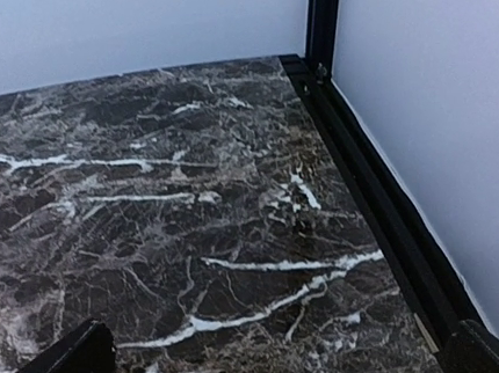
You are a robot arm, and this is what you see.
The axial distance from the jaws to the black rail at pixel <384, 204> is 20.3cm.
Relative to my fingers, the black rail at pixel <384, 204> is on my right.
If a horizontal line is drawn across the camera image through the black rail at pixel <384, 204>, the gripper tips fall below it.
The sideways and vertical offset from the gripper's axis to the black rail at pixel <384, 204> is 8.4cm right and 9.1cm down.
